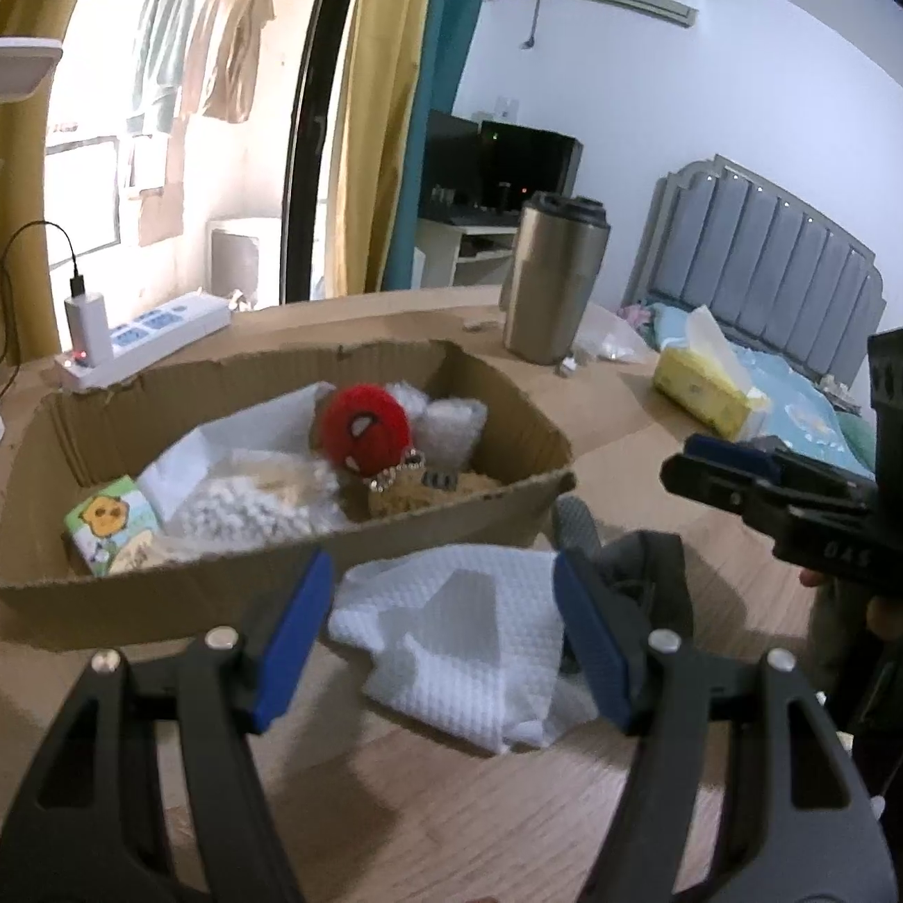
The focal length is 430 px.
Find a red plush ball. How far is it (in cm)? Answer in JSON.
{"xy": [366, 431], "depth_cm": 20.7}
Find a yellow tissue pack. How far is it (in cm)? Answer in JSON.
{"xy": [698, 383], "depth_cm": 36.7}
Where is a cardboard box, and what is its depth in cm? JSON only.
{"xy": [80, 443], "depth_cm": 17.9}
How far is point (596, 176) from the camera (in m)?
1.636
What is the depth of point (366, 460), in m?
0.215
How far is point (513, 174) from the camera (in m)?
1.542
